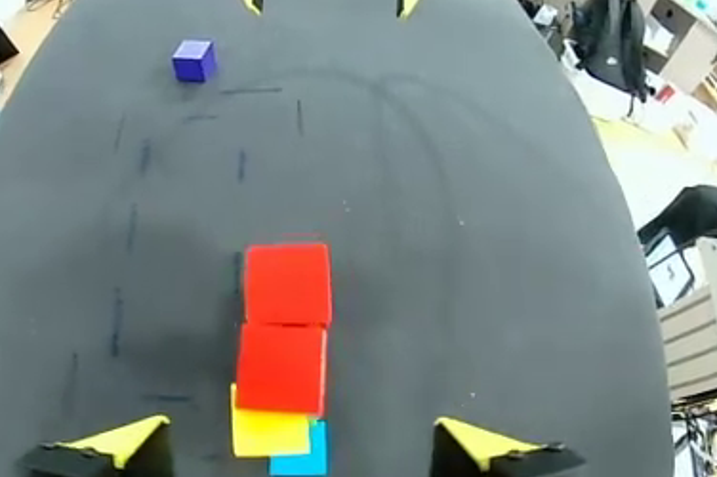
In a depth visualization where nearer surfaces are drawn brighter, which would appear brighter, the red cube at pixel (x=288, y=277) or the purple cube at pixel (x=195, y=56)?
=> the red cube
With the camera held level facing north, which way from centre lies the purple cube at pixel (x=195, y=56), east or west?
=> west
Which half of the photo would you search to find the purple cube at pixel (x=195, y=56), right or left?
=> left
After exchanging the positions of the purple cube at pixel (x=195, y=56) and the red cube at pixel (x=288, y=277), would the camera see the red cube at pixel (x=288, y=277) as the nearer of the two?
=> no
